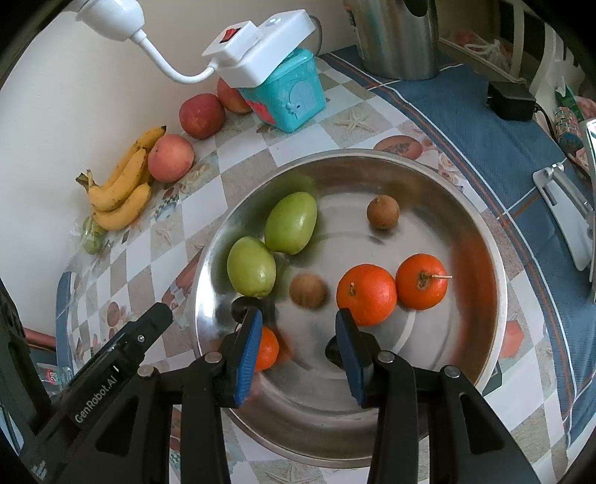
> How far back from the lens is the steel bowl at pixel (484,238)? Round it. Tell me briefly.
Close to 4 inches.
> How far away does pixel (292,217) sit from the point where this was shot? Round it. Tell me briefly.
Roughly 7 inches from the viewpoint.
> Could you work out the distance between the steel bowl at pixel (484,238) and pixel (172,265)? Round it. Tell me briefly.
approx 12 inches
